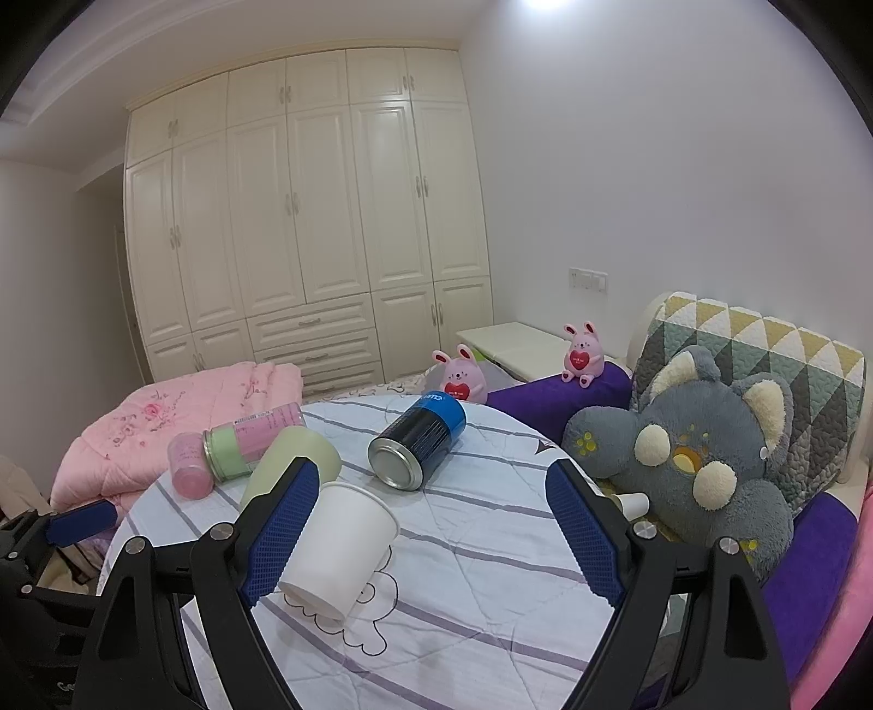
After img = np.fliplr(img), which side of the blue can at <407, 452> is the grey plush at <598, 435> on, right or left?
Left
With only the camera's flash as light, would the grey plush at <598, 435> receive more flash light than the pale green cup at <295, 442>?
No
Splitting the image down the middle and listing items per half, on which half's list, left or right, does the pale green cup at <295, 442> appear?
Left
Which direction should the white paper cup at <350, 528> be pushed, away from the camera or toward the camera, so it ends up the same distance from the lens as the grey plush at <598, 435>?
Away from the camera
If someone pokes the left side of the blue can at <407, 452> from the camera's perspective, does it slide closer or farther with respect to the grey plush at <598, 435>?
Closer
